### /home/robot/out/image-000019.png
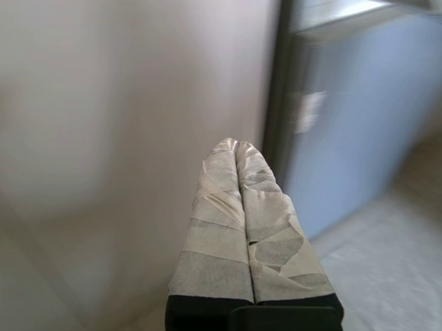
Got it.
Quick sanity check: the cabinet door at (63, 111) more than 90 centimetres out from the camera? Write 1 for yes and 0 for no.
0
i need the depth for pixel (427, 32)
Estimated at 74.5 centimetres.
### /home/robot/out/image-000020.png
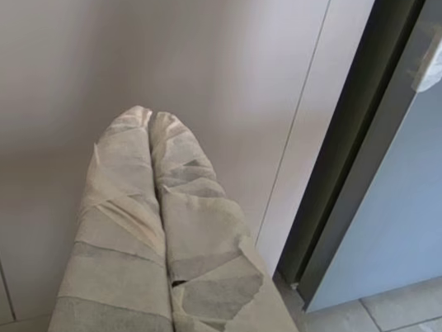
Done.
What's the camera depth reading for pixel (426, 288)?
It's 128.6 centimetres away.
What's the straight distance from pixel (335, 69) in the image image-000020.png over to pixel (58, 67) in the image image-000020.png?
Approximately 39.1 centimetres.
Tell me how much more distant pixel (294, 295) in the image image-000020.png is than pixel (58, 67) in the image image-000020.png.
Close to 60.4 centimetres.
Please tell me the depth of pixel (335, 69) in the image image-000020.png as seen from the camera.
It's 79.3 centimetres away.
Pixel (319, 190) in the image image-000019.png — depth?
Its depth is about 94.8 centimetres.
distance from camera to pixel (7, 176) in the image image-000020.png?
Around 66.9 centimetres.
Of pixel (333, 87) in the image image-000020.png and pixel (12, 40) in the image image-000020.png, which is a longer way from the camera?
Pixel (333, 87) in the image image-000020.png is further.
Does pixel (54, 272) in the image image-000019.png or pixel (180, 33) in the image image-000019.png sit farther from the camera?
The more distant is pixel (54, 272) in the image image-000019.png.
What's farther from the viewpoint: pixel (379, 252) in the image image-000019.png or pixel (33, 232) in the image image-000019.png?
That's pixel (379, 252) in the image image-000019.png.
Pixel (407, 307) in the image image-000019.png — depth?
I'd estimate 103.8 centimetres.
